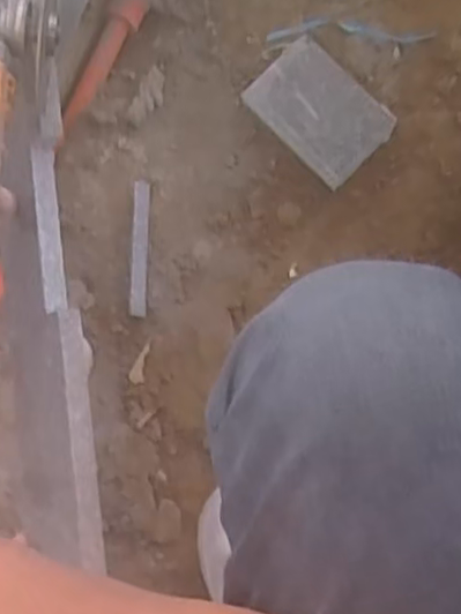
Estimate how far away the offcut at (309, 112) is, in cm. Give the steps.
Edges: (272, 63), (368, 157)
Real size ≈ 12.1 cm
Size in pixels = √((368 − 272)² + (157 − 63)²) = 134 px
Focal length ≈ 740 px
Distance from the camera = focal length × real size ÷ size in pixels = 740 × 12.1 ÷ 134 = 66.8 cm
